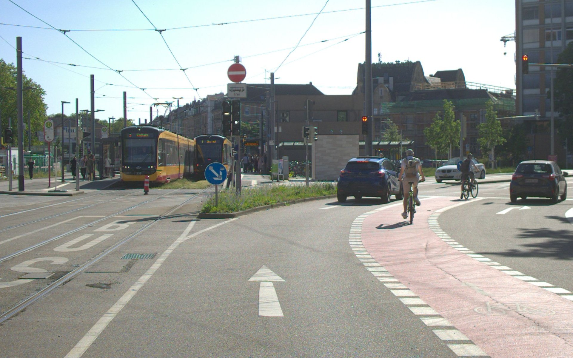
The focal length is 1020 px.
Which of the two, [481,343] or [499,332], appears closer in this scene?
[481,343]

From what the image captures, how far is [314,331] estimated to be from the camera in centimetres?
917

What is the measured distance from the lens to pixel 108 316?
990 centimetres

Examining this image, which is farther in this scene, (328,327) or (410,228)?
(410,228)

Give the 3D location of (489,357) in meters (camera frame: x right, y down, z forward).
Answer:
(1.63, 1.44, 8.12)

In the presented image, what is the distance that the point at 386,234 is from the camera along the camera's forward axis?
2144 cm

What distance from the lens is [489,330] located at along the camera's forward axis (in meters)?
9.32

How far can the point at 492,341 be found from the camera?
878 cm

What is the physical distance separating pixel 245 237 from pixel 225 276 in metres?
6.77

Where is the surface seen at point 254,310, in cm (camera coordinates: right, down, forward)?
(-31, 138, 1053)

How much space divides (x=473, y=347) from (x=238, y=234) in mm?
12962

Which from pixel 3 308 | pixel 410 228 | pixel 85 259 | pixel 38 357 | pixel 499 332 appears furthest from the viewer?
pixel 410 228

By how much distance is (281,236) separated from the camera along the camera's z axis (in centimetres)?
2090

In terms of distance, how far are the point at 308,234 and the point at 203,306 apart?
1106cm

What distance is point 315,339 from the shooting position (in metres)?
8.85

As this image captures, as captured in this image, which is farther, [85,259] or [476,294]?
[85,259]

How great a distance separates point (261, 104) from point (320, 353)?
23262 millimetres

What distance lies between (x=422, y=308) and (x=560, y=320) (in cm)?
150

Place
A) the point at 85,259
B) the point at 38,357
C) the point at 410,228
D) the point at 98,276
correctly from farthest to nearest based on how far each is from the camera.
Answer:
1. the point at 410,228
2. the point at 85,259
3. the point at 98,276
4. the point at 38,357

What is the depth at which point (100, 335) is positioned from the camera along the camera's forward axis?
352 inches

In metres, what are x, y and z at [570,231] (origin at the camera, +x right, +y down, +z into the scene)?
(6.56, 1.28, 23.48)

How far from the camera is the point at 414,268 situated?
1478 centimetres

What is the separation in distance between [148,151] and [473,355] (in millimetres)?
51350
